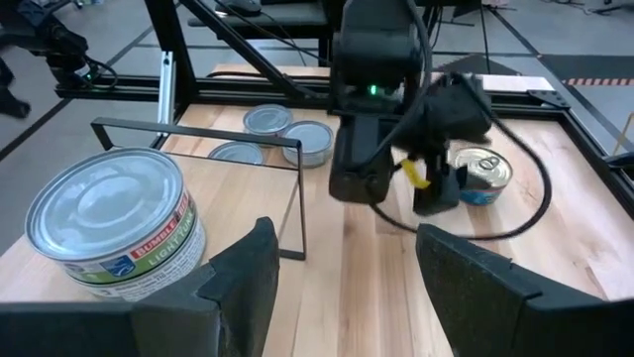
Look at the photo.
Question: How far does the camera sit from the can at 487,165? Roughly is fine. Don't use digits.
Answer: eighteen inches

Question: How far should the end effector advance along its axis to be level with the tin at 111,216? Roughly is fine. Don't use digits.
Answer: three inches

Question: gripper to the tin at 111,216: go left or go right?
Answer: left

Question: which way to nudge the arm for the can at 487,165, left or right
Answer: right

